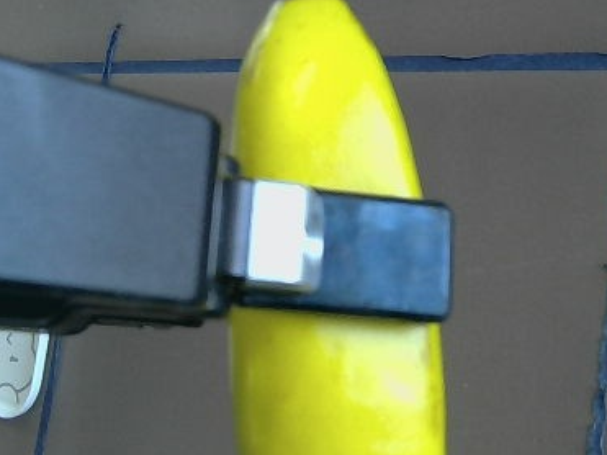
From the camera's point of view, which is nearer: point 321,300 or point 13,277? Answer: point 13,277
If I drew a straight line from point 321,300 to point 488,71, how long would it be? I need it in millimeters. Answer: 350 mm
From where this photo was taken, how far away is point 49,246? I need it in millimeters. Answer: 105 mm
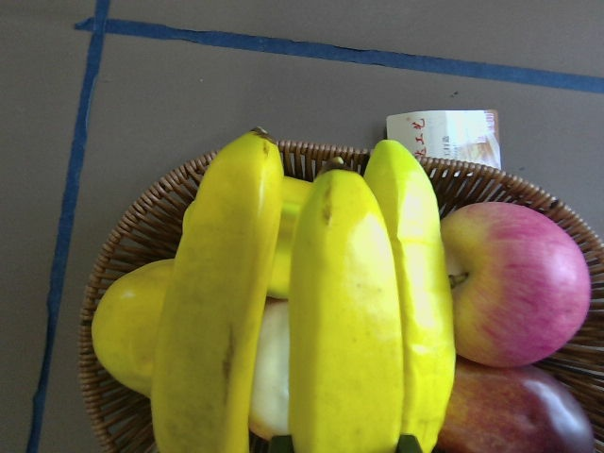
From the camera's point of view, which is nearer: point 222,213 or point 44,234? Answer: point 222,213
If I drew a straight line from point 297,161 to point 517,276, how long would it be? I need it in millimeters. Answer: 127 mm
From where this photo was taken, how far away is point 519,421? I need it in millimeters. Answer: 216 mm
